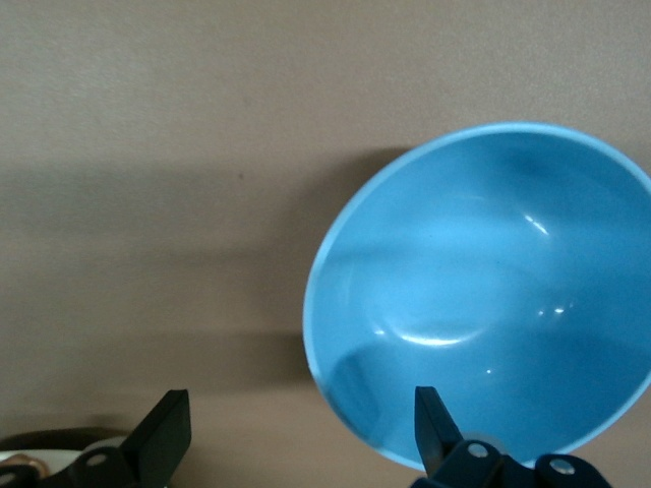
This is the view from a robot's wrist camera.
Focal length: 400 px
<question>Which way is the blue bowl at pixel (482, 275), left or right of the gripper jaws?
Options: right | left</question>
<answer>right</answer>
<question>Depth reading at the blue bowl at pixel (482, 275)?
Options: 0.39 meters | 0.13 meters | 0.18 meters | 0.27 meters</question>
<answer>0.18 meters</answer>
